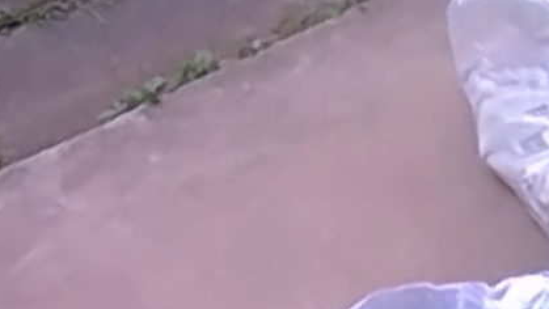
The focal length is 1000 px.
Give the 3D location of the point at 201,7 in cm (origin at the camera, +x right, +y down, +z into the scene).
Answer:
(-13.8, -27.6, 186.2)

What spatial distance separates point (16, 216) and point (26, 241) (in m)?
0.052

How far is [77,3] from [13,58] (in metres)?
0.203

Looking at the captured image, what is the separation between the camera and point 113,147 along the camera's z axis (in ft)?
4.898

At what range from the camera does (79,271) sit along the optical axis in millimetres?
1257

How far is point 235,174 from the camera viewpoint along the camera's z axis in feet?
4.774

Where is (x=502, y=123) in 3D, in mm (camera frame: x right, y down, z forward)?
(300, -41, 1335)

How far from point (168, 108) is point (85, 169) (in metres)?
0.197

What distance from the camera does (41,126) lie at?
5.111ft

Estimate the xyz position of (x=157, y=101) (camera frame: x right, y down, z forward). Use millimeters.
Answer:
(-185, -84, 1586)

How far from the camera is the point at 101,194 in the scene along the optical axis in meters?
1.387

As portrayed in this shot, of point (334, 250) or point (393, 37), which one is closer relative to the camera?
point (334, 250)

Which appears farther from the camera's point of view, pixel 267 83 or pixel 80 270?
pixel 267 83

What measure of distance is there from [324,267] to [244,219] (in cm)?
14.3

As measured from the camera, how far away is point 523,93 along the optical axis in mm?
1323

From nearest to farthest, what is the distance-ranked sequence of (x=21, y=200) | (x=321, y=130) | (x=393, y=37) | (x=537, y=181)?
(x=537, y=181)
(x=21, y=200)
(x=321, y=130)
(x=393, y=37)

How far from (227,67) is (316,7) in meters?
0.283

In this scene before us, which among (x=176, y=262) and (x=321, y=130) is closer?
(x=176, y=262)

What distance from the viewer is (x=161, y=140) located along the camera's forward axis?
151.3 centimetres

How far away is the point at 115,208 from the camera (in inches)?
53.46

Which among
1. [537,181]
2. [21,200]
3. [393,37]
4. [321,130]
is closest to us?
[537,181]

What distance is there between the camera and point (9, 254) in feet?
4.252

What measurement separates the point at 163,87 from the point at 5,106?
0.271 metres
